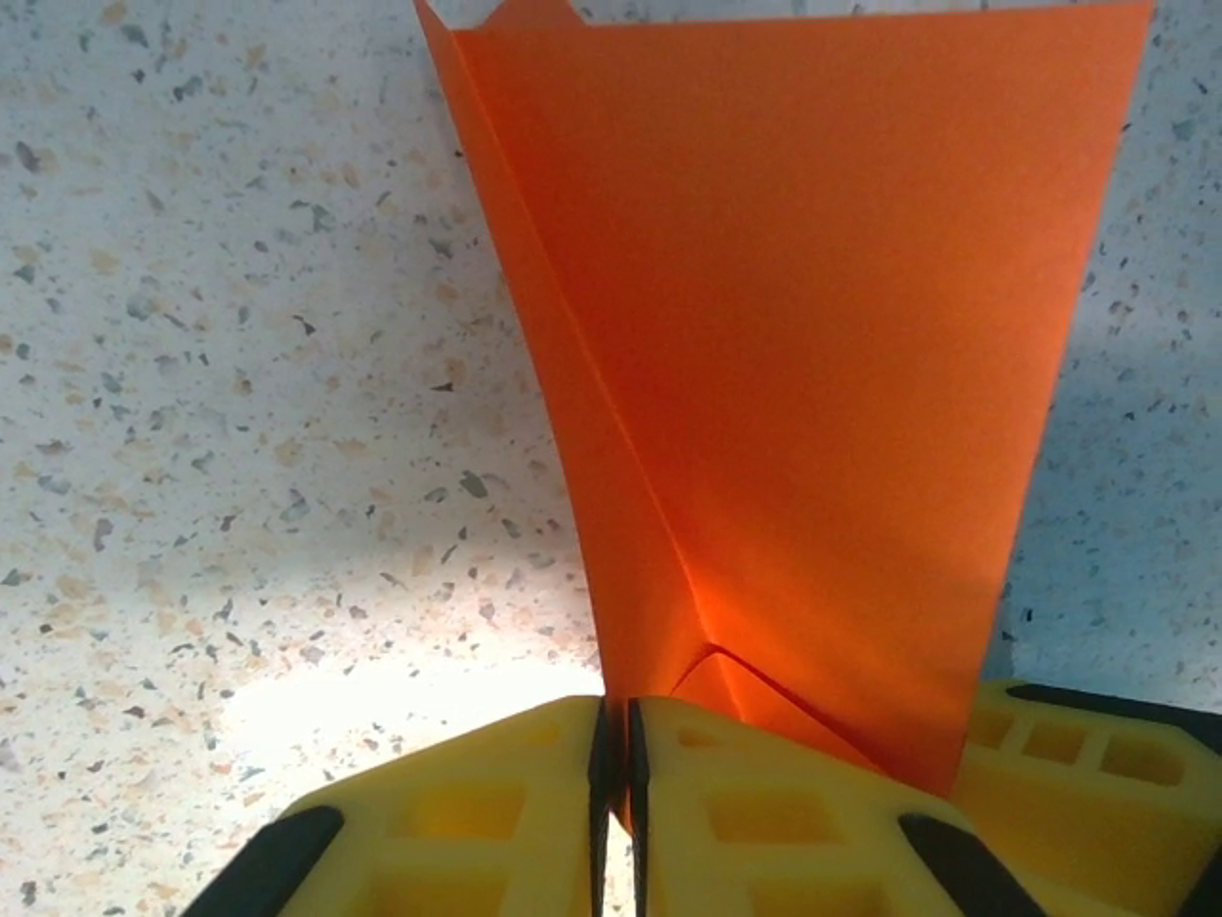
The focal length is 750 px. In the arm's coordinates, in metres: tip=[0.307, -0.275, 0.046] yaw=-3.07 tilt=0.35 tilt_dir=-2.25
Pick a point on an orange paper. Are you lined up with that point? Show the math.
Orange paper: at (795, 239)
Where the gripper would land: (571, 614)
Error right in the image ≈ 0.031 m
Error up in the image ≈ 0.061 m
Image right, in the arm's axes = (cos(yaw), sin(yaw)) = (cos(-3.07), sin(-3.07)) = (-0.997, -0.072)
Image up, in the arm's axes = (-sin(yaw), cos(yaw)) = (0.072, -0.997)
Move = error right · image right + error up · image up = 0.031 · (-0.997, -0.072) + 0.061 · (0.072, -0.997) = (-0.027, -0.063) m
New position = tip + move = (0.307, -0.275) + (-0.027, -0.063) = (0.280, -0.338) m
Distance to move = √((-0.027)² + (-0.063)²) = 0.069 m
Lined up (within 0.02 m)? 0.069 ≥ 0.02, so no
